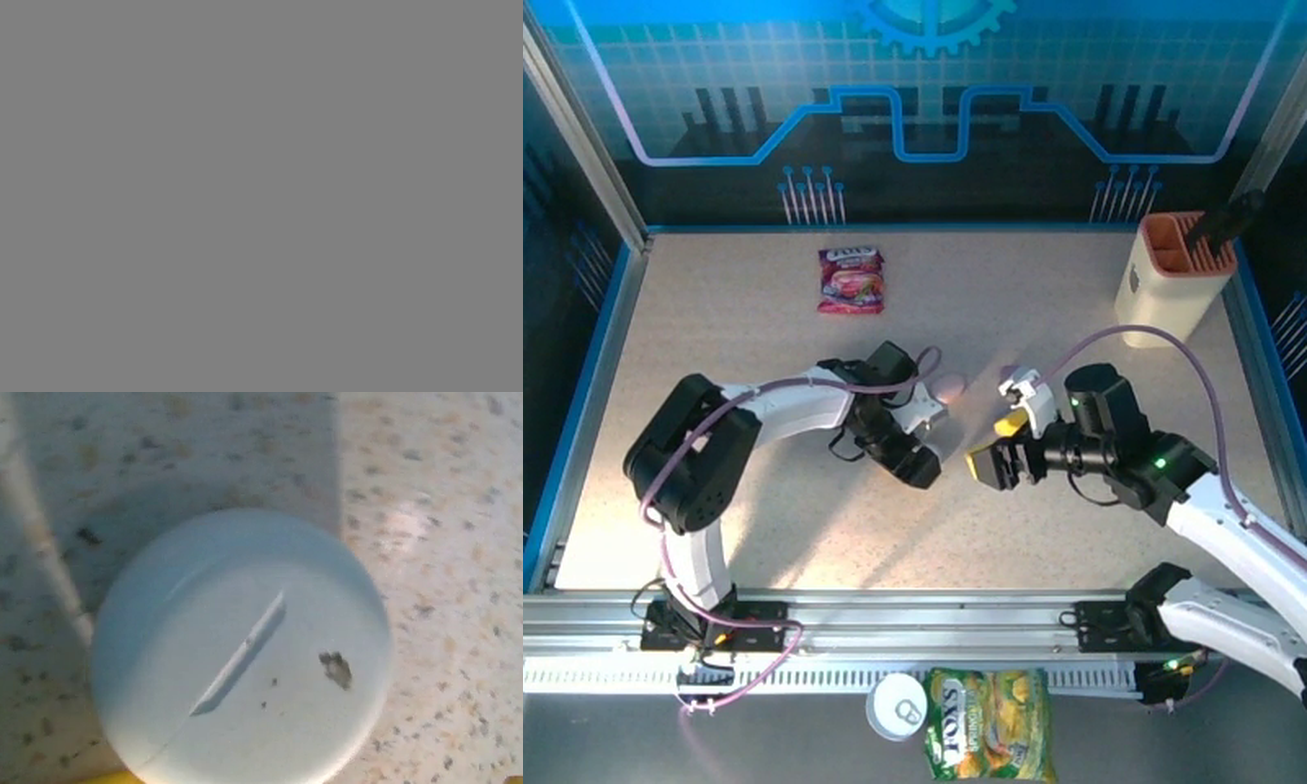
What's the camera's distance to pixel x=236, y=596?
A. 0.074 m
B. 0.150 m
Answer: A.
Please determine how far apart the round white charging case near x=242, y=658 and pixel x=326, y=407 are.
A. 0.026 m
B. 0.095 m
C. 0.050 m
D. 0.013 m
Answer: C.
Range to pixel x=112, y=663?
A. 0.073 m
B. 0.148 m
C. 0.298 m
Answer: A.
